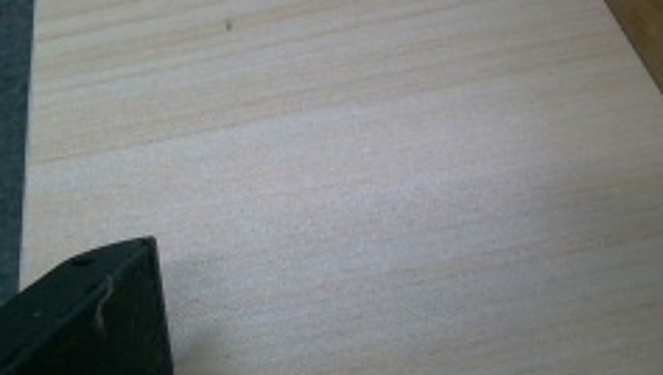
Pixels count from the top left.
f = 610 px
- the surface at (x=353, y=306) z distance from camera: 10 cm
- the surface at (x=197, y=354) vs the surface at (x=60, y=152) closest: the surface at (x=197, y=354)
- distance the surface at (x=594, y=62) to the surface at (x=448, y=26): 3 cm
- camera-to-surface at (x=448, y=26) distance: 13 cm
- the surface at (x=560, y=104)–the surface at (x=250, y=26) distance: 7 cm
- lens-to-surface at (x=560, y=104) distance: 11 cm
